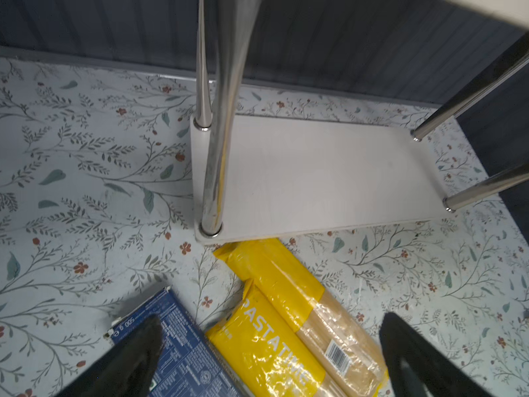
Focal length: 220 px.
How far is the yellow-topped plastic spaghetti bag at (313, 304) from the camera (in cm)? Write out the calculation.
True span ≈ 7.3 cm
Opposite edges: (290, 327), (328, 292)
Span in the image = sqrt((328 - 290)^2 + (327 - 292)^2) = 52 px
Distance = focal length * true span / span in the image = 220 * 7.3 / 52 = 30.9 cm
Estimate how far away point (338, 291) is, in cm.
37.6
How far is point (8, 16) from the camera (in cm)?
36.5
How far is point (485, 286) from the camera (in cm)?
47.3
